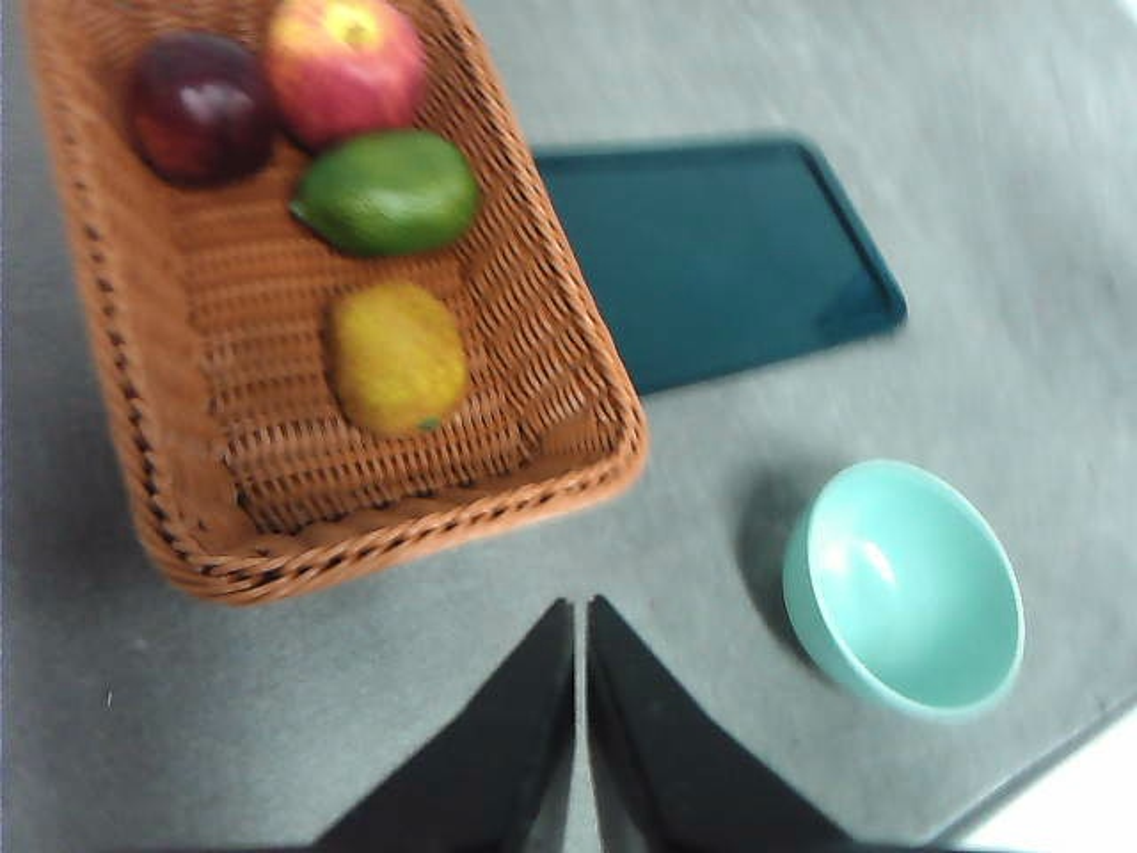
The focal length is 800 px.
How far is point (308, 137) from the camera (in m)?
0.381
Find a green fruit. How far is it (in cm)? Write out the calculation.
Pixel: (386, 192)
Edges: (293, 197), (478, 189)
Size in pixels = sqrt((478 - 293)^2 + (197 - 189)^2) = 185 px
Actual size ≈ 8.3 cm
Depth = focal length * actual size / size in pixels = 800 * 8.3 / 185 = 35.9 cm
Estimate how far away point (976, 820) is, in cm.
40.0
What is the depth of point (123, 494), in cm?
32.0
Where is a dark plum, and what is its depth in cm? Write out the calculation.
Pixel: (199, 109)
Edges: (128, 127), (271, 91)
Size in pixels = sqrt((271 - 128)^2 + (127 - 91)^2) = 147 px
Actual size ≈ 6.2 cm
Depth = focal length * actual size / size in pixels = 800 * 6.2 / 147 = 33.7 cm
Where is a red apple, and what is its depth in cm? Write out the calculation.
Pixel: (345, 70)
Edges: (267, 74), (425, 74)
Size in pixels = 425 - 267 = 158 px
Actual size ≈ 7.1 cm
Depth = focal length * actual size / size in pixels = 800 * 7.1 / 158 = 35.9 cm
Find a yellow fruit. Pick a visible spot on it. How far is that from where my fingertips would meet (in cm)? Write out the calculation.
Where the fingertips would meet: at (588, 621), depth ≈ 12.3 cm
Yellow fruit: at (395, 356), depth ≈ 32.9 cm
Ahead = object depth - fingertip depth = 32.9 - 12.3 = 20.6 cm
Right of the fingertips ≈ -7.7 cm
Down from the fingertips ≈ -5.9 cm
Distance = sqrt(ahead^2 + right^2 + down^2) = sqrt(20.6^2 + (-7.7)^2 + (-5.9)^2) = 22.8 cm
